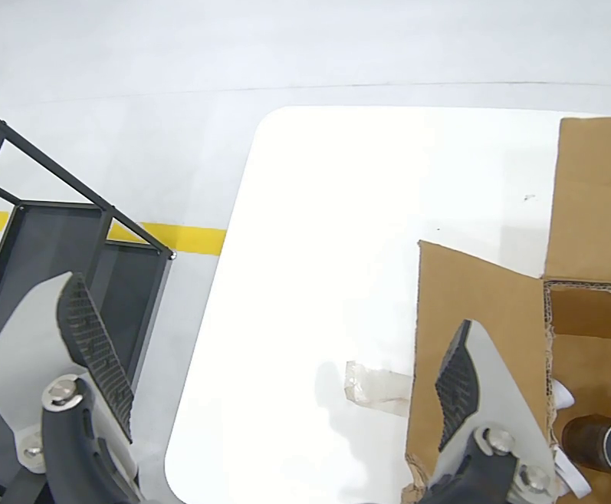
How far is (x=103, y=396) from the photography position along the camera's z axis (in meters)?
0.09

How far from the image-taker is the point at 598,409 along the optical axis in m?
0.39

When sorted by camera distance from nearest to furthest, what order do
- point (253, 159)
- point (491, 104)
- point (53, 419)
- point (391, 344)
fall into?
point (53, 419), point (391, 344), point (253, 159), point (491, 104)

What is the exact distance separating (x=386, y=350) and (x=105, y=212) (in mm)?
822

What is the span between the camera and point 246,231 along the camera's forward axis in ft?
1.76

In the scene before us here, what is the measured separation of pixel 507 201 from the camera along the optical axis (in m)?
0.50

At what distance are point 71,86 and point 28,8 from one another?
857 millimetres

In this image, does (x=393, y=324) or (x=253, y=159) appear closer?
(x=393, y=324)

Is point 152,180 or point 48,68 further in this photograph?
point 48,68

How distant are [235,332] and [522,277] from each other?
0.33 m

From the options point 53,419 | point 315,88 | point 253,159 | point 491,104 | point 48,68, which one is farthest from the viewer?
point 48,68

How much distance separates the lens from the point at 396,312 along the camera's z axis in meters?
0.46

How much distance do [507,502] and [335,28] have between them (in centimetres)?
169.4

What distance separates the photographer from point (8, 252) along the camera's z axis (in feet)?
3.16

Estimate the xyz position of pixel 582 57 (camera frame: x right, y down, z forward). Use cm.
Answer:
(87.7, -61.5, 128.1)

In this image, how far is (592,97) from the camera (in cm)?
121.9

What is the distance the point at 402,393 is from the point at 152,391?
924 millimetres

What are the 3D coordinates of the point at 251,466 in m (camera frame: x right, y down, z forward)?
(-0.062, 0.258, 0.412)

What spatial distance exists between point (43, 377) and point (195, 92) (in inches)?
63.78

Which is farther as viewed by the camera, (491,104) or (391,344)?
(491,104)

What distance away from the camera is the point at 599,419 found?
35.5cm

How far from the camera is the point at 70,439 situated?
68mm

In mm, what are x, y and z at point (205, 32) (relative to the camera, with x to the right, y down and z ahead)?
(-431, -950, 1630)
